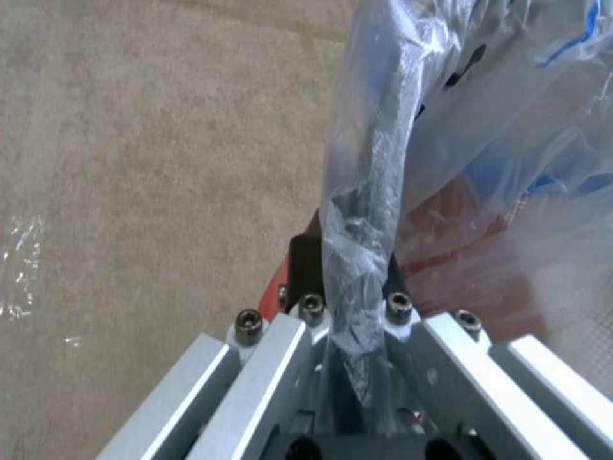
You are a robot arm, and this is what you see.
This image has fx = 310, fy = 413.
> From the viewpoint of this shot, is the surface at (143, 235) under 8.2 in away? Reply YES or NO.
NO.
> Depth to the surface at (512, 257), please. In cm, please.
The camera is 19.6 cm from the surface at (512, 257).
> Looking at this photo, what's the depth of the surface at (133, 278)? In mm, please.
462 mm or so.
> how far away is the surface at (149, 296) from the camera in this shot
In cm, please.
About 45.8 cm from the camera.
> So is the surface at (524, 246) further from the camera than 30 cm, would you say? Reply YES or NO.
NO.
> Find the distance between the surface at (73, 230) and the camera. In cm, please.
Maybe 46.1 cm.
